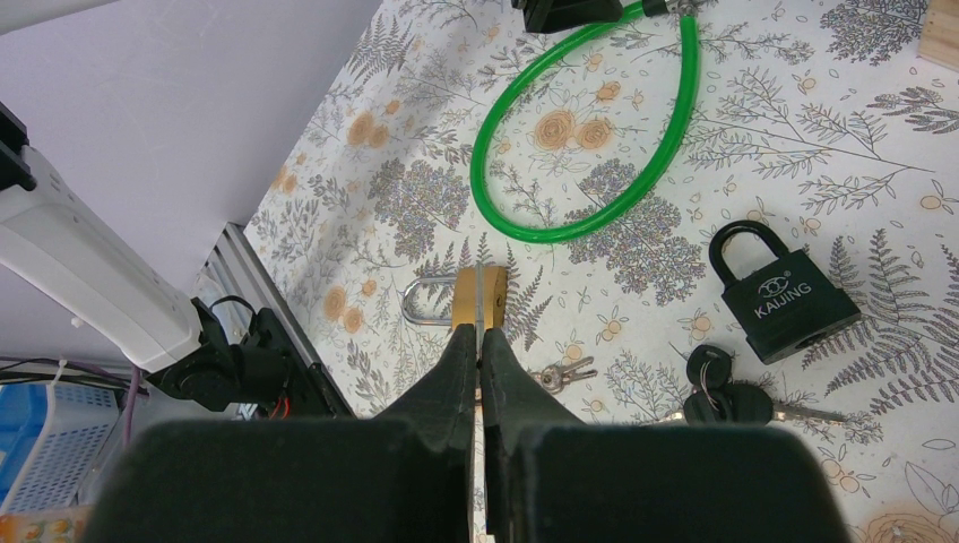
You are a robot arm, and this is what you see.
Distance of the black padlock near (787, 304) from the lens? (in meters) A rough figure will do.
0.28 meters.

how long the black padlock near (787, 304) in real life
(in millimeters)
86 millimeters.

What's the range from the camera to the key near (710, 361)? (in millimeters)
307 millimeters.

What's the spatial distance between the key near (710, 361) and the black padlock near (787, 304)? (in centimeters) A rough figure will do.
6 centimeters.

